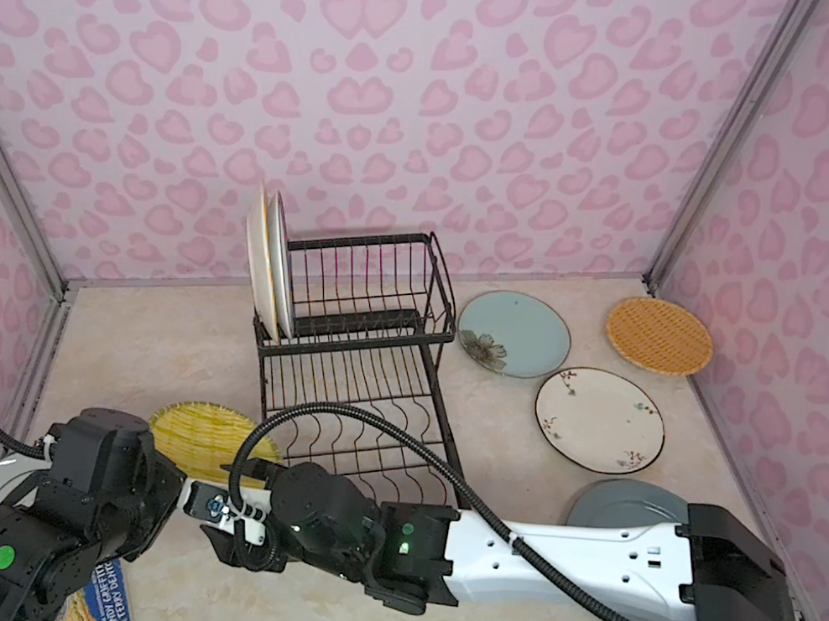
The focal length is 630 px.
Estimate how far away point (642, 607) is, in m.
0.45
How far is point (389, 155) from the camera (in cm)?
106.0
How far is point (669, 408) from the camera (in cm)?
104.3
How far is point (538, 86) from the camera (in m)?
0.97
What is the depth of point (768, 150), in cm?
96.6
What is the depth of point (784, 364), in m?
0.94
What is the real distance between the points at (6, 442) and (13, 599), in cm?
22.1
